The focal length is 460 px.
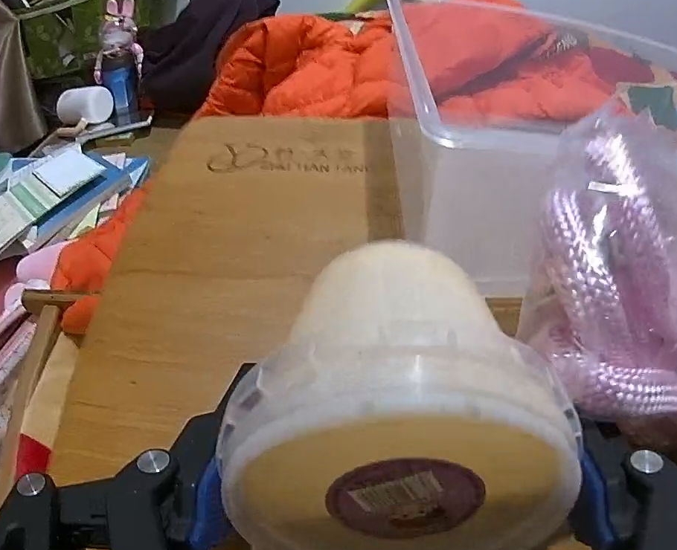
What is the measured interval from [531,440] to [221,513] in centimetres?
5.9

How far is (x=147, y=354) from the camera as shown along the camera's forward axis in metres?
0.153

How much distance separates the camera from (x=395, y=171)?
0.222m

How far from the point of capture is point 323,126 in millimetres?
252

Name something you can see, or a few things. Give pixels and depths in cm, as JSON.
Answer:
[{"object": "wooden bench", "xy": [254, 234], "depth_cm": 19.2}]

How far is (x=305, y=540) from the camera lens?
0.081 m

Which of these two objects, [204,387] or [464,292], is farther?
[204,387]

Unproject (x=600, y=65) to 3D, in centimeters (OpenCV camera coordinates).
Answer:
(16.2, -13.3, 23.2)

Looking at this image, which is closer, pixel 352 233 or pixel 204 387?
pixel 204 387

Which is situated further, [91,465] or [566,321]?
[91,465]

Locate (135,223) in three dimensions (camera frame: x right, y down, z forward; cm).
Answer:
(-9.5, -2.3, 19.7)

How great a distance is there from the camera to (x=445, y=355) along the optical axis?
6.9 cm

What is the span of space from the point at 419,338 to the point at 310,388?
20 mm

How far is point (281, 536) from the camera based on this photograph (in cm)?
8.0

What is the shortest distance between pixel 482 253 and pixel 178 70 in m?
0.868

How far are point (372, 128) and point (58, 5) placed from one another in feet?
5.207

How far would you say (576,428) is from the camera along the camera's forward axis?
0.242ft

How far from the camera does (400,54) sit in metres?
0.157
